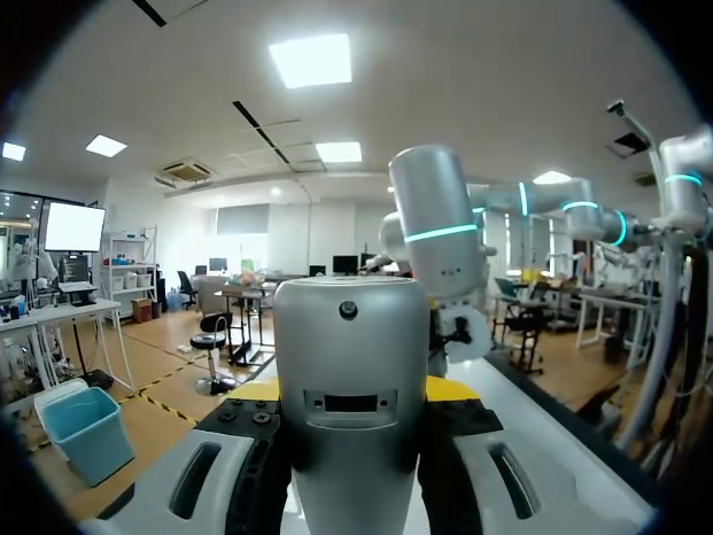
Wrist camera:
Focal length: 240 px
<question>How far is point x=159, y=193 from me, looking through this camera?
(A) 7.79 metres
(B) 3.63 metres</question>
<answer>B</answer>
<question>I'd like to know the distance between point x=159, y=193 and point x=274, y=241.
(A) 2.87 metres
(B) 1.37 metres</question>
<answer>A</answer>
<question>How far is point x=248, y=139 from me, looking through this camera?
(A) 2.64 metres
(B) 1.57 metres</question>
<answer>A</answer>
<question>What's the distance to point x=505, y=281 from the camera position?
(A) 2.28 metres
(B) 4.48 metres
(C) 1.16 metres</question>
<answer>A</answer>
